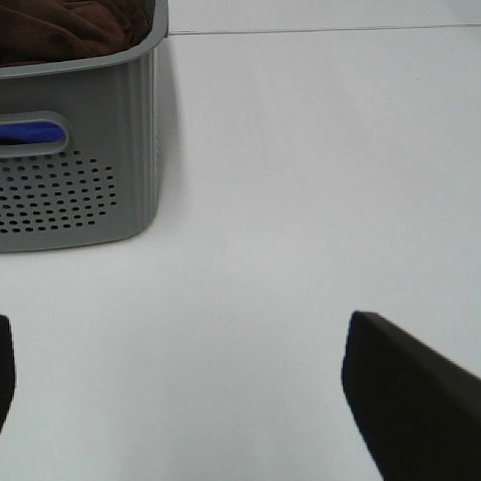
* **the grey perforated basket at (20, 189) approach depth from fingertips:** 0.258m
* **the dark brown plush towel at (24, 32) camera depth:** 0.437m
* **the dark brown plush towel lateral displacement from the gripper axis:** 0.130m left
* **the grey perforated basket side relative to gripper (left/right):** left
